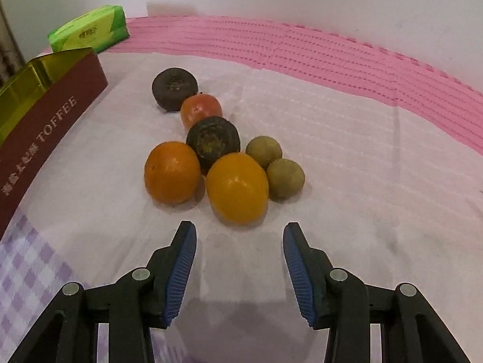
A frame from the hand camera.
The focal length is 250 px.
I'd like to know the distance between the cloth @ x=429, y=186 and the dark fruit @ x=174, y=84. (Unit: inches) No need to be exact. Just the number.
9
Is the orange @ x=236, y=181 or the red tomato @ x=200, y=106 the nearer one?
orange
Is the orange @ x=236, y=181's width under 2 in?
yes
